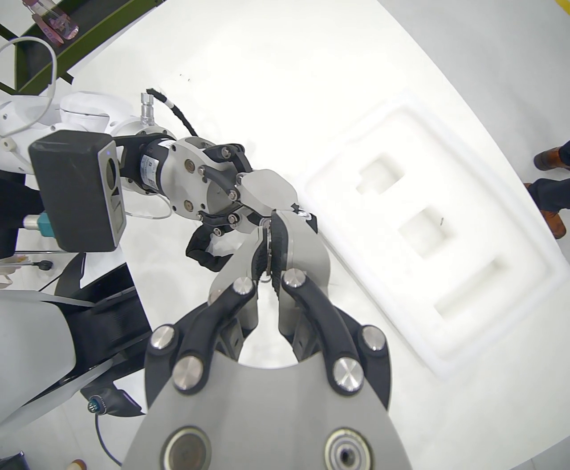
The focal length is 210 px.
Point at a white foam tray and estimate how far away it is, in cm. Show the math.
Pixel: (448, 252)
Edge pixels: (361, 285), (495, 175)
Size in pixels = sqrt((495 - 361)**2 + (285 - 175)**2) = 173 px
True size ~ 20.6 cm
Depth = focal length * true size / size in pixels = 210 * 20.6 / 173 = 25.0 cm
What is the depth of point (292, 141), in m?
0.325
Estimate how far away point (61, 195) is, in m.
0.104
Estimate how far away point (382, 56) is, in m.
0.300
